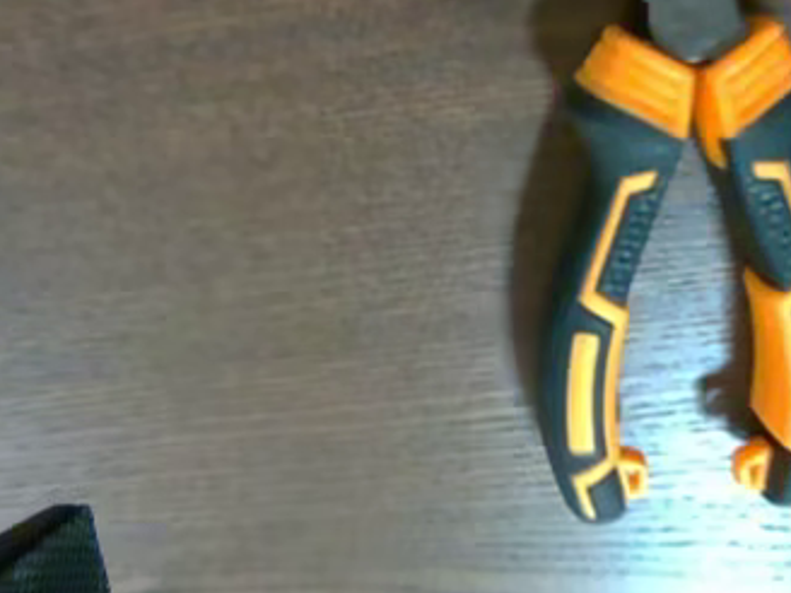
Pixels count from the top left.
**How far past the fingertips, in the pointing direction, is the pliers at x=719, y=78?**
Looks like 62 millimetres.

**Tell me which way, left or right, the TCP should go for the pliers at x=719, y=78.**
That's right.

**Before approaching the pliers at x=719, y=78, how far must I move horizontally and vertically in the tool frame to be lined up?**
Move 42 millimetres to the right and 44 millimetres up.

